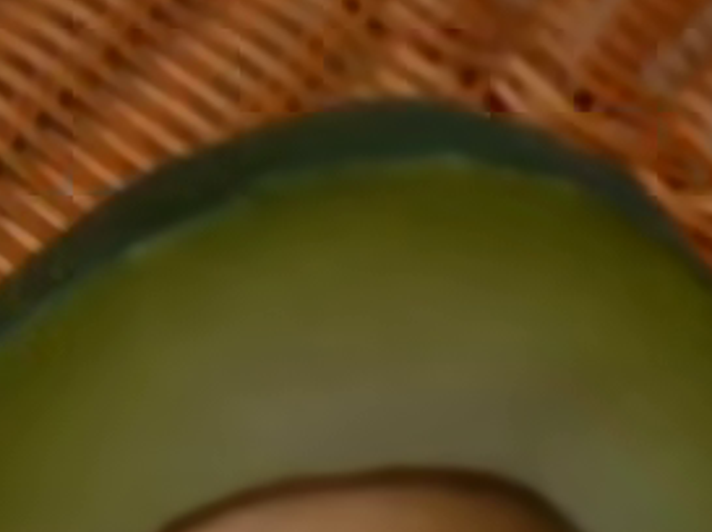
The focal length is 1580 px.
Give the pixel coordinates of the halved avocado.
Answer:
(345, 418)

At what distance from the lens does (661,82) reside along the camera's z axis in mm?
285

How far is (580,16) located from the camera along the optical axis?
0.285 m

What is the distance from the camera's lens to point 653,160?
0.971ft

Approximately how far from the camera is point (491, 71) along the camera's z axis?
0.992ft

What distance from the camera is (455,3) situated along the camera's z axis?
0.982 ft

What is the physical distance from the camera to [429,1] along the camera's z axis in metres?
0.302

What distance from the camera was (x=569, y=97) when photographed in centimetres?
29.7
